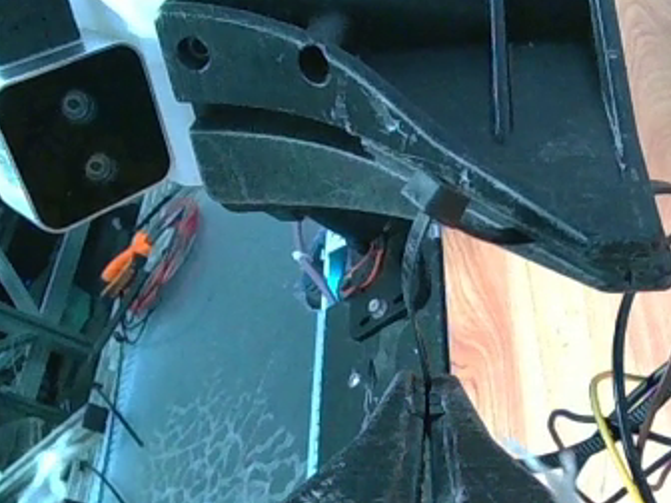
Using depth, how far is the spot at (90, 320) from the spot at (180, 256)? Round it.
319 cm
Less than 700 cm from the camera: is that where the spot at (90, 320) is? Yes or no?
yes
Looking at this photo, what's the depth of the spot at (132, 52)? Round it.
21 cm
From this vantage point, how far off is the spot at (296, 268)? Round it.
67 cm
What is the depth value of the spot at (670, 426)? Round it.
32 cm
